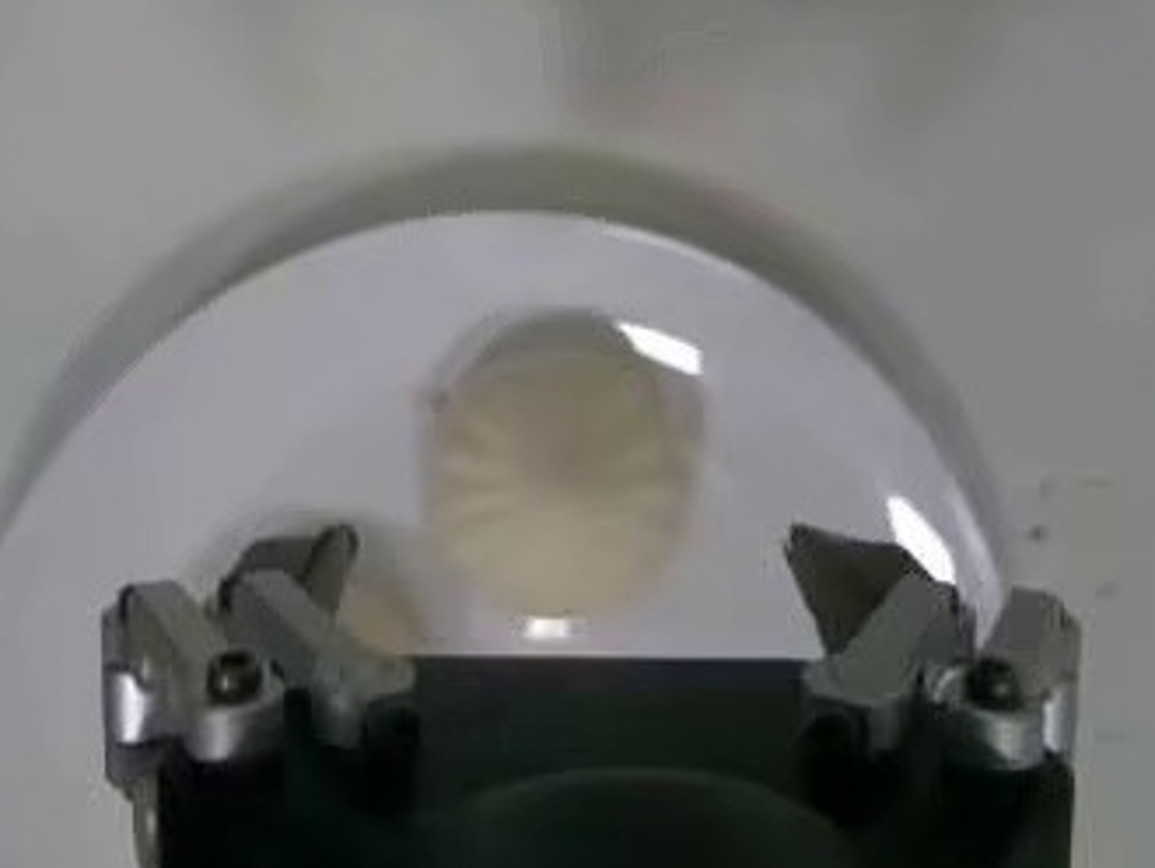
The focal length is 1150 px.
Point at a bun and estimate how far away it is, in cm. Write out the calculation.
Location: (572, 467)
Endpoints: (561, 309), (561, 621)
Size in pixels = 621 - 309 = 312 px
True size ≈ 9.2 cm
Distance = focal length * true size / size in pixels = 1150 * 9.2 / 312 = 33.9 cm
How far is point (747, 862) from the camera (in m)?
0.121
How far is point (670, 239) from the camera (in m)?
0.320
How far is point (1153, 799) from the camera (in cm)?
35.5
